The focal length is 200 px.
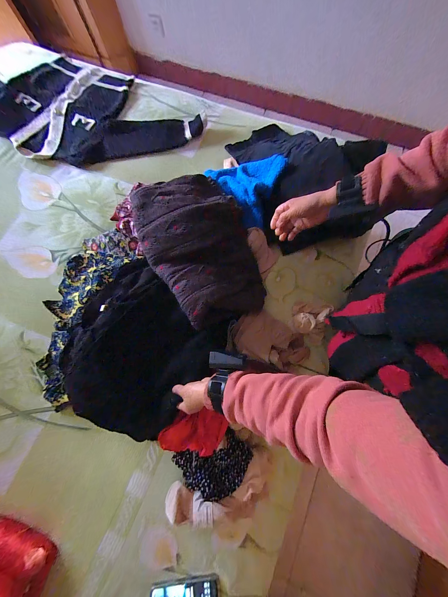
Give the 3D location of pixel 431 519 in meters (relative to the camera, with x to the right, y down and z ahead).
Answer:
(0.135, 0.144, 0.133)

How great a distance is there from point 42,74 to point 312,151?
3.904ft

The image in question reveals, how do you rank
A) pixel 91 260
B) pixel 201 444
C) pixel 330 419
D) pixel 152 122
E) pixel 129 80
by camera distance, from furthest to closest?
pixel 129 80 > pixel 152 122 > pixel 91 260 > pixel 201 444 > pixel 330 419

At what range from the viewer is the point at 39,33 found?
1.302m

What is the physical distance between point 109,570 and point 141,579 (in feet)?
0.265

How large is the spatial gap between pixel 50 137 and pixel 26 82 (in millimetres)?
329

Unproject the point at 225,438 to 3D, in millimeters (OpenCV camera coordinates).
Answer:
(3, 343, 500)

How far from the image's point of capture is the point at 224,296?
521 mm

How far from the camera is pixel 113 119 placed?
0.774m

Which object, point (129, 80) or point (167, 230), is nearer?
point (167, 230)

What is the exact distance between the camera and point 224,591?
48.9 centimetres

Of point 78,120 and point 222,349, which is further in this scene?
point 78,120

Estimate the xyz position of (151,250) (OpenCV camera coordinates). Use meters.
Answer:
(-0.195, -0.131, 0.552)

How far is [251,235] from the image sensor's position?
24.31 inches

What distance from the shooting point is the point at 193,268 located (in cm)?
53.8

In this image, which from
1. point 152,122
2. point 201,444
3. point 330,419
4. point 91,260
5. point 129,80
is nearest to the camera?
point 330,419

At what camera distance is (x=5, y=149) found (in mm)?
775

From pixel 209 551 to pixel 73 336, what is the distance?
24.95 inches

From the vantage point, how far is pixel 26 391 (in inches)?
23.07

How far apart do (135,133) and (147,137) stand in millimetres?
53

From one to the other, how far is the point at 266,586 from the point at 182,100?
1.579m

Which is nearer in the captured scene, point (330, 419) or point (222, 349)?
point (330, 419)

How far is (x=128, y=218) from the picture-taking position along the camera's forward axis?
25.77 inches
